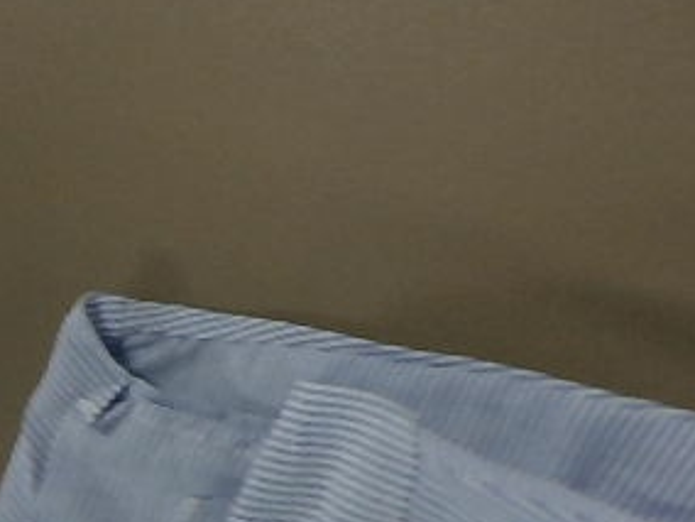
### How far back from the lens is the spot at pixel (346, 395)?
The depth is 11.6 in.

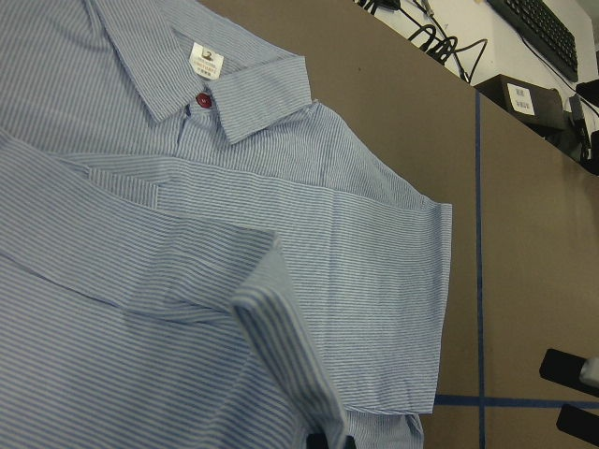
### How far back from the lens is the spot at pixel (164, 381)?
The depth is 10.3 in.

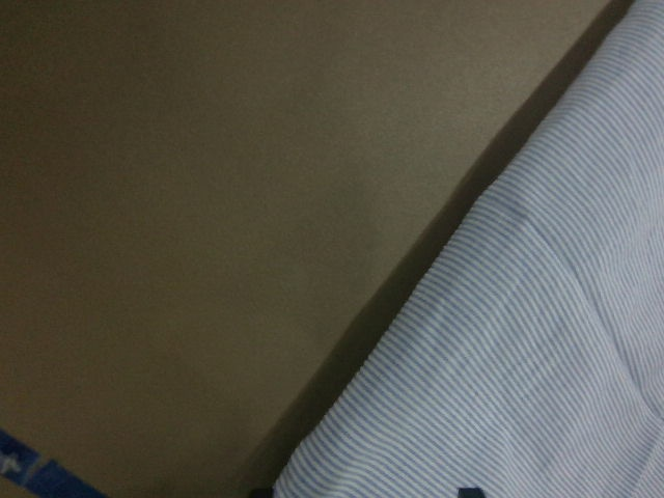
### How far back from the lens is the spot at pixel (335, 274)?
The depth is 6.7 in.

